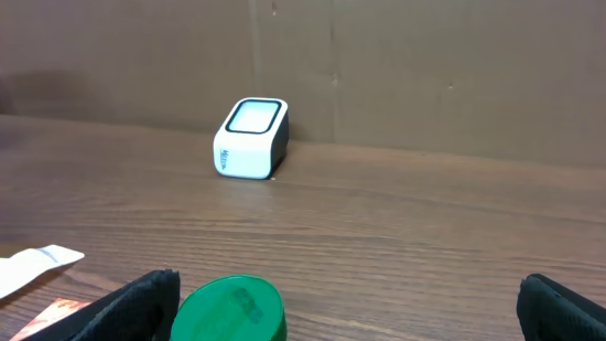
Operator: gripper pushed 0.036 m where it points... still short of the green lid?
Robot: yes
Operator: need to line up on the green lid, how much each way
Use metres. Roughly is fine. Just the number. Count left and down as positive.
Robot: (0.07, 0.10)
